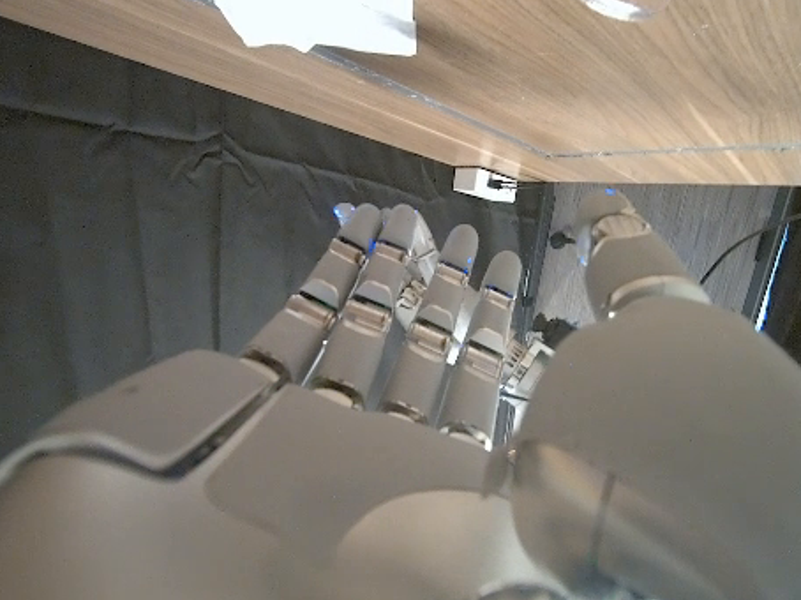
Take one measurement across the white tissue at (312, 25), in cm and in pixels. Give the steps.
Real size: about 13.8 cm
Endpoints: (232, 25), (413, 25)
Apparent size = 413 - 232 = 181 px
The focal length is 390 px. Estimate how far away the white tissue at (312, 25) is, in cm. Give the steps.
Depth = focal length * real size / apparent size = 390 * 13.8 / 181 = 29.7 cm
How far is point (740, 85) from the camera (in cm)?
31.4
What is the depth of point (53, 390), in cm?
51.9
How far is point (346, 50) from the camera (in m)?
0.37
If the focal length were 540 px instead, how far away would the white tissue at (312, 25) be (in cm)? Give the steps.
Depth = focal length * real size / apparent size = 540 * 13.8 / 181 = 41.2 cm
